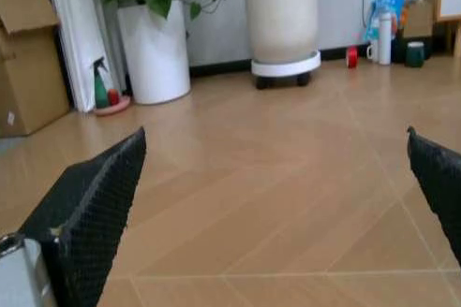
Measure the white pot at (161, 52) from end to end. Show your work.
Actual size ≈ 34.0 cm
Edges: (126, 57), (185, 49)
Apparent size = √((185 − 126)² + (57 − 49)²) = 60 px
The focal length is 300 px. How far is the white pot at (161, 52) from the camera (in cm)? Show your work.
Distance = focal length × actual size / apparent size = 300 × 34.0 / 60 = 170.0 cm
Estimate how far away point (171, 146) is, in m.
1.223
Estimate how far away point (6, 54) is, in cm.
148.2
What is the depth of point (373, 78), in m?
1.618
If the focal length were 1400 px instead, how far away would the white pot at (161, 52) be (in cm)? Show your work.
Distance = focal length × actual size / apparent size = 1400 × 34.0 / 60 = 793.3 cm
